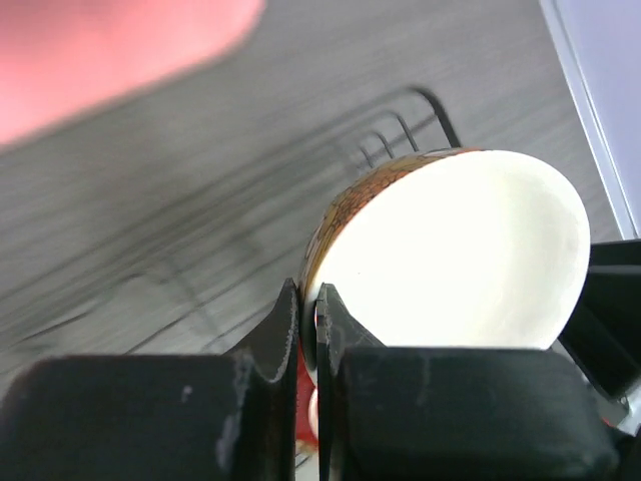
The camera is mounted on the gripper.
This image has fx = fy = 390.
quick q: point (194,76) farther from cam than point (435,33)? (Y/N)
N
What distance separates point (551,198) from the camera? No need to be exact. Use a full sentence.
The distance between the lens and point (551,198) is 142 mm.
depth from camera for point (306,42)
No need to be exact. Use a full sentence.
The camera's distance to point (306,42) comes out to 362 mm.
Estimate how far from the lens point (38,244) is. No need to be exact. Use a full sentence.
The camera depth at point (38,244) is 286 mm.
